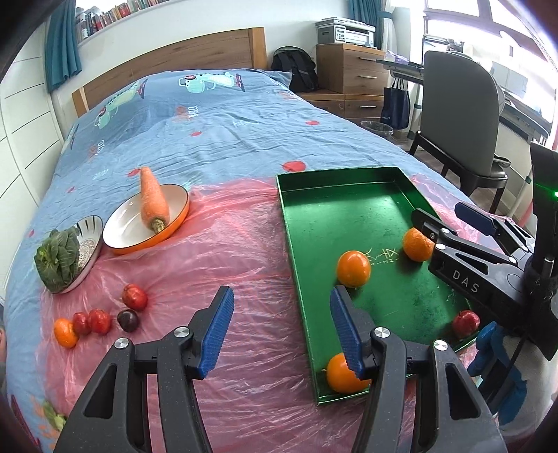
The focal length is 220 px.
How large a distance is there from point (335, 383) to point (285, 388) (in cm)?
4.6

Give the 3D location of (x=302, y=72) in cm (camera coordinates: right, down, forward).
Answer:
(16.2, -119.0, 122.7)

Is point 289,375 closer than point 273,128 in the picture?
Yes

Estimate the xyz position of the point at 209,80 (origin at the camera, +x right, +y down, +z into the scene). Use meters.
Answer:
(-0.378, -0.827, 0.877)

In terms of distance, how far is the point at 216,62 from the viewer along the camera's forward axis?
3.644 ft

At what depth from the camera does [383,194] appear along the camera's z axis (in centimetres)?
32.3

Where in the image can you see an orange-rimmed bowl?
(174, 223)

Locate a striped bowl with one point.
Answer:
(92, 227)

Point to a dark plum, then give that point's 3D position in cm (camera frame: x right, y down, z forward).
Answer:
[128, 320], at (-17.6, 9.9, 18.9)

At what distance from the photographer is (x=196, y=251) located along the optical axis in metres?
0.25

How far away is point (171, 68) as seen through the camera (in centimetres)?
102.2

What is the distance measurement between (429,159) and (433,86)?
104.7 centimetres

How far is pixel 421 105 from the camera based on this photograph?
3.939 feet

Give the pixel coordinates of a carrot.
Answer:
(153, 198)

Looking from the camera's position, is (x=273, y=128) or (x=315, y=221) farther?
(x=273, y=128)

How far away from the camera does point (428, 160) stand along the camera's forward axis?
4.541 feet

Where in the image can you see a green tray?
(348, 198)

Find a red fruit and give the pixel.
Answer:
[465, 322]

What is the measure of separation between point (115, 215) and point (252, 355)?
0.35 metres

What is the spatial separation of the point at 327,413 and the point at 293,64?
176.6 cm

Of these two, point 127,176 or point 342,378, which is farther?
point 127,176

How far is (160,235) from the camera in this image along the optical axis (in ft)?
0.87

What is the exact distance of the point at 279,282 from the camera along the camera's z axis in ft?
0.75
